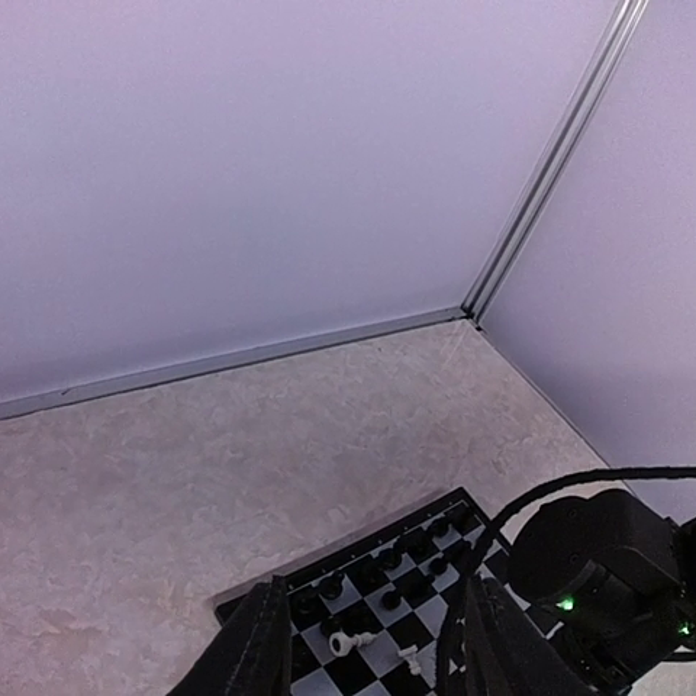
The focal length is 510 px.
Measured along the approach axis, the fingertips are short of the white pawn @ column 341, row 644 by 144 mm.
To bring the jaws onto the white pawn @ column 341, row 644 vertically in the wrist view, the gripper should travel 258 mm down.
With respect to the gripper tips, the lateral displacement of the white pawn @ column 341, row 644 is 22 mm to the left.
